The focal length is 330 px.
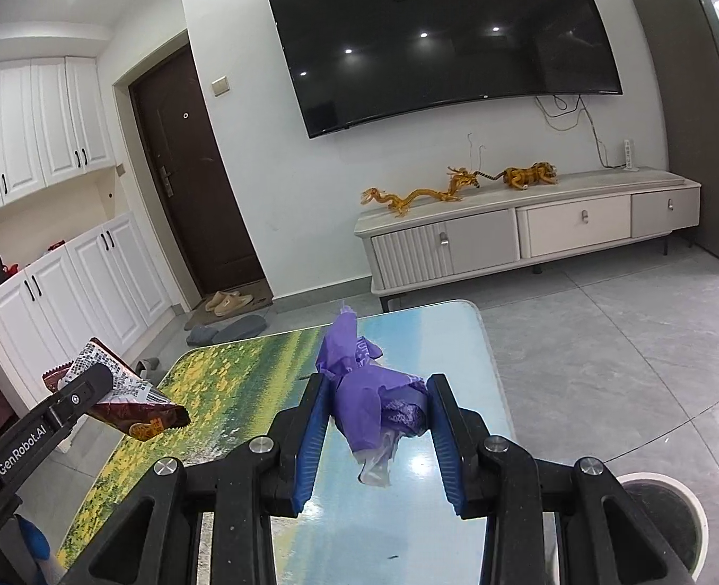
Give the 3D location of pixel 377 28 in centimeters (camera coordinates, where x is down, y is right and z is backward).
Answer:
(-112.4, 5.6, -105.2)

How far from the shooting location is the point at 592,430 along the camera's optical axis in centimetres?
62.3

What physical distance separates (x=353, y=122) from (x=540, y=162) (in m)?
0.89

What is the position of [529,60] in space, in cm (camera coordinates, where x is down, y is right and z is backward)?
(-104.8, 73.5, -103.3)

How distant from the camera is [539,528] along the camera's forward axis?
0.145 feet

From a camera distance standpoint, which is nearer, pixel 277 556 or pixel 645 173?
pixel 277 556

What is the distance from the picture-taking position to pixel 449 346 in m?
0.40

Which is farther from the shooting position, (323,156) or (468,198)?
(323,156)

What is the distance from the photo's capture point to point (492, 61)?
106.9cm

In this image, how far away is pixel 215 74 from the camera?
125.5cm

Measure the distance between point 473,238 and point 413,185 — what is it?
400mm

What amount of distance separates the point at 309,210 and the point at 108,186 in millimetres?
1865

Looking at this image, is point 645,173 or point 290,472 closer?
point 290,472

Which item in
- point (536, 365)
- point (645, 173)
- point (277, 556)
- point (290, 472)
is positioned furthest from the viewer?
point (645, 173)

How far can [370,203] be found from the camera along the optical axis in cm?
147.8

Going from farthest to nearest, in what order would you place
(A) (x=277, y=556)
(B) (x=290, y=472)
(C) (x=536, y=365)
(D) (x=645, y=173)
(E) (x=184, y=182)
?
1. (E) (x=184, y=182)
2. (D) (x=645, y=173)
3. (C) (x=536, y=365)
4. (A) (x=277, y=556)
5. (B) (x=290, y=472)

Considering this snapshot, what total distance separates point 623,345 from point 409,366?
0.91 meters

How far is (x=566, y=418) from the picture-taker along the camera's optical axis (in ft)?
2.28

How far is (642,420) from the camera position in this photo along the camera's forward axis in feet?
1.85

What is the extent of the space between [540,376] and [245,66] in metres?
1.78

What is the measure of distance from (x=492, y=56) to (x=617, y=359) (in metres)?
1.30

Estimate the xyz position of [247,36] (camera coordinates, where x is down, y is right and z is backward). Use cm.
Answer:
(-124.1, -56.2, -115.8)

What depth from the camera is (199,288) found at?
8.287 ft
